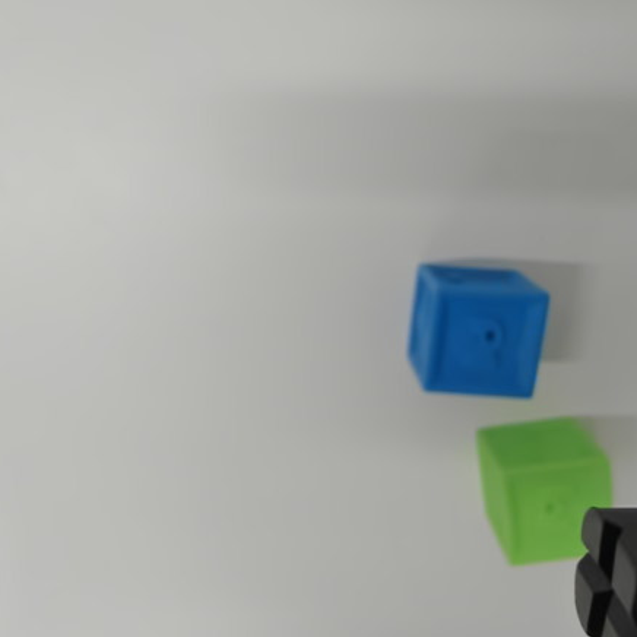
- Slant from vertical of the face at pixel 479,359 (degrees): 89
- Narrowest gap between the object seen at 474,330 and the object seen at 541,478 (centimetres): 4
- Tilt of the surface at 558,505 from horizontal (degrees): 2
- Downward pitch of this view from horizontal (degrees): 75
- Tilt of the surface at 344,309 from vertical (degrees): 90
